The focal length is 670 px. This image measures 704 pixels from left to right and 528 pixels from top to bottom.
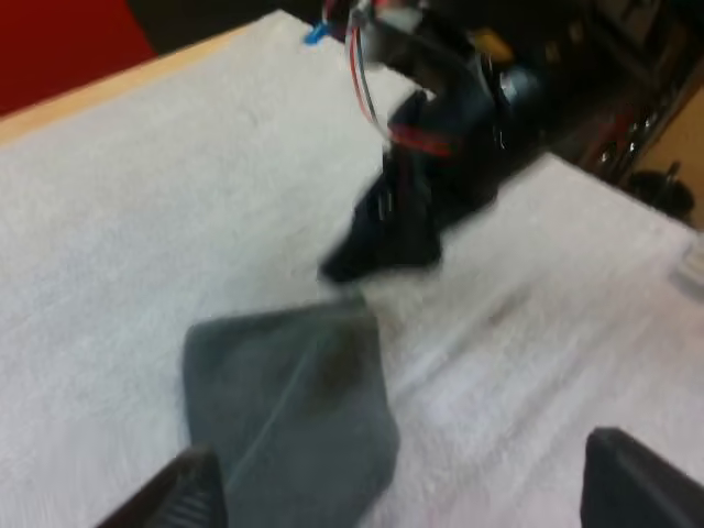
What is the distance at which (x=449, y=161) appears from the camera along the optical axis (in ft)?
1.083

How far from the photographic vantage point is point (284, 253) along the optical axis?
535mm

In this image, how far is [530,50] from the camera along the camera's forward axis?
0.286m

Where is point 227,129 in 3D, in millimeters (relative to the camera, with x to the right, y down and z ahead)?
(-131, -139, 634)

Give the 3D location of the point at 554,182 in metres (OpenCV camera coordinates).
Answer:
(0.173, -0.086, 0.615)

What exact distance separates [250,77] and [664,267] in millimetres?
436

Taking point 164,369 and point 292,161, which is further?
point 292,161

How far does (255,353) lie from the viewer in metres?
0.469

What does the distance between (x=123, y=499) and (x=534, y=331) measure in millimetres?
301

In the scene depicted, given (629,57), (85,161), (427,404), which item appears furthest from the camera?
(85,161)

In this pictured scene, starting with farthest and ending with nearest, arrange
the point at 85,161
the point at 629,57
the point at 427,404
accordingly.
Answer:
the point at 85,161
the point at 427,404
the point at 629,57

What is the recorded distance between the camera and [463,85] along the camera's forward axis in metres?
0.312

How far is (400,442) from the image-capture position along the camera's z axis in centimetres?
43.4

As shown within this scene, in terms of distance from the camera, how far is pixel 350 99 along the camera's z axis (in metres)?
0.679

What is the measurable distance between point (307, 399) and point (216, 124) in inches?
12.30

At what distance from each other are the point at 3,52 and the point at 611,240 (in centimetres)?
74.9

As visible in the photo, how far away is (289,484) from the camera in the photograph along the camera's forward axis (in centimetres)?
40.9

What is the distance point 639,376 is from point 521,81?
274mm

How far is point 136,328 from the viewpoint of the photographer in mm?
478

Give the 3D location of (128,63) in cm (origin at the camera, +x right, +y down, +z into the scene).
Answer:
(-33.7, -30.2, 95.9)

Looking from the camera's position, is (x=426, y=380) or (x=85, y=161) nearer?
(x=426, y=380)

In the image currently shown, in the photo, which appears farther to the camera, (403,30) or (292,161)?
(292,161)

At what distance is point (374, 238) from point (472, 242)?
0.688 ft
